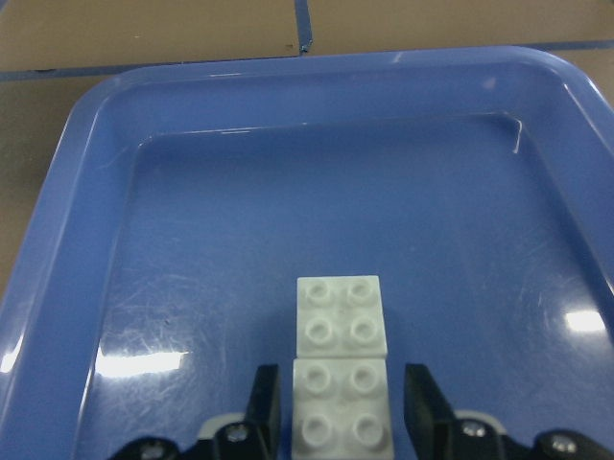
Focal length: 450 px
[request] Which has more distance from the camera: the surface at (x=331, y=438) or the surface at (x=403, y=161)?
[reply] The surface at (x=403, y=161) is more distant.
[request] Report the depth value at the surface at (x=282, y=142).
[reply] About 9.8 in from the camera.
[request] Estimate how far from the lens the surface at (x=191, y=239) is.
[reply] It's about 8.3 in away.
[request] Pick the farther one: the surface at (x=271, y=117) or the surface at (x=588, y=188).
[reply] I think the surface at (x=271, y=117).
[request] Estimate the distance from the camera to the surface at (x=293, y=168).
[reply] It's 9.3 in away.
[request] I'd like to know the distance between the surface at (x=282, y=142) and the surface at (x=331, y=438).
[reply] Around 6.3 in, point to point.
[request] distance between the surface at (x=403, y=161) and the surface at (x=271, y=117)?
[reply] Somewhere around 3.0 in.
